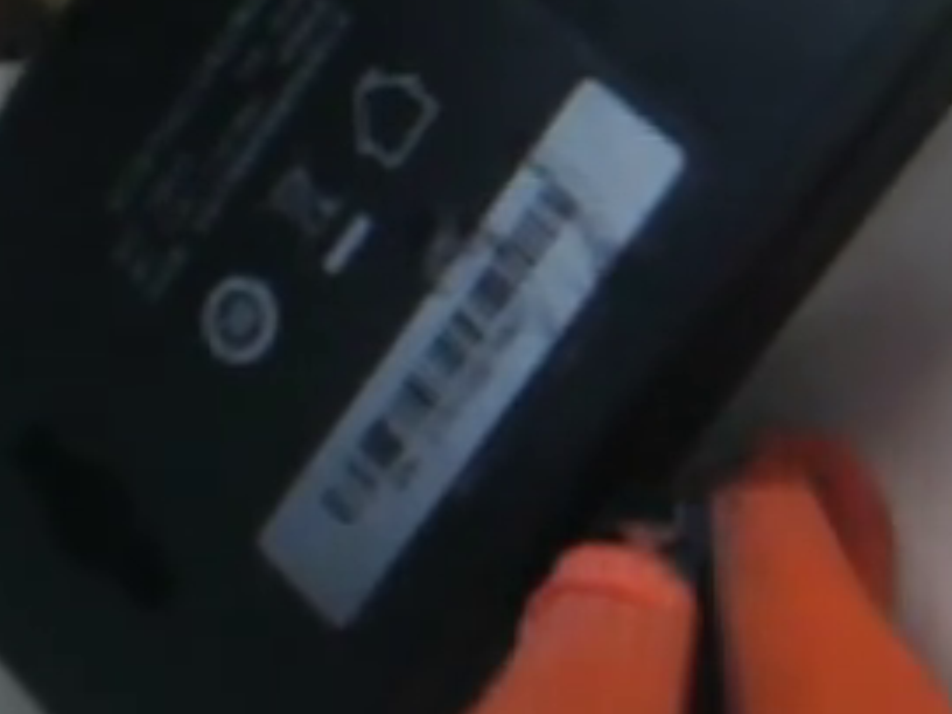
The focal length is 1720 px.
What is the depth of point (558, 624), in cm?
9.3
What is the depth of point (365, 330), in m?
0.12
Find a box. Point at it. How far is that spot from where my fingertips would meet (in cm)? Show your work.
Where the fingertips would meet: pixel (709, 604), depth: about 12.0 cm
Box: pixel (372, 253), depth: about 11.5 cm
Ahead = object depth - fingertip depth = 11.5 - 12.0 = -0.5 cm
Right of the fingertips: about -2.2 cm
Down from the fingertips: about -2.5 cm
Total distance = sqrt(ahead^2 + right^2 + down^2) = sqrt((-0.5)^2 + (-2.2)^2 + (-2.5)^2) = 3.4 cm
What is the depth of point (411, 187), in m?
0.12
